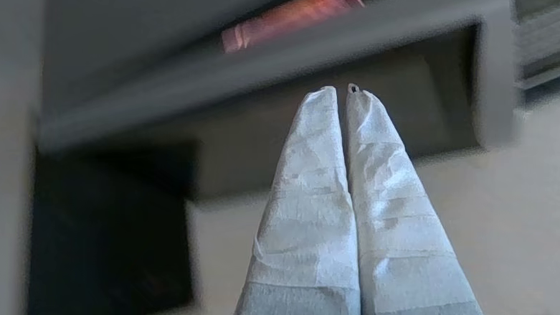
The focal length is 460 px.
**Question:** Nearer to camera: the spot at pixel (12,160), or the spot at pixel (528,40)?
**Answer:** spot at pixel (528,40)

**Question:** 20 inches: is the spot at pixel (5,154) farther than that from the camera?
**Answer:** yes

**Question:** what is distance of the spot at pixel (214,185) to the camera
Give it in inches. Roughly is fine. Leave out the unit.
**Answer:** 21

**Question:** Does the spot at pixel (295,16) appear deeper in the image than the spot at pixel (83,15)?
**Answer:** no

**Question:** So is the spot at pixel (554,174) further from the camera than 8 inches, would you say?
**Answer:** yes

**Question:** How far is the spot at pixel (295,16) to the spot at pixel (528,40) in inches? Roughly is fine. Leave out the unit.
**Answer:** 10

